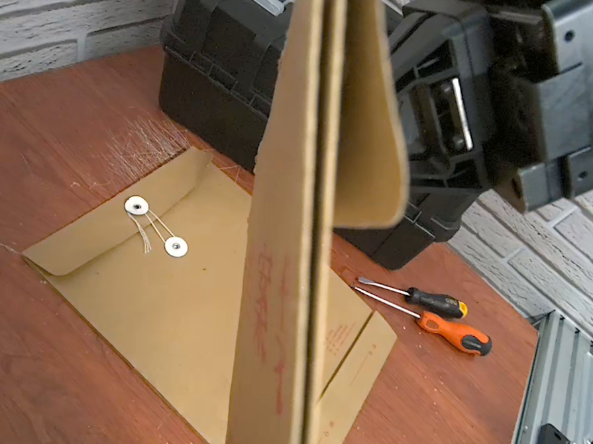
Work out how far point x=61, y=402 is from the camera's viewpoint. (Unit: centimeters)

35.1

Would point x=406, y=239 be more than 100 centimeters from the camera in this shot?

no

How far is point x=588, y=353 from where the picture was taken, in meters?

0.688

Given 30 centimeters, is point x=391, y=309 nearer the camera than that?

no

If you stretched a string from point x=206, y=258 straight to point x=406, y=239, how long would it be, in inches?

9.8

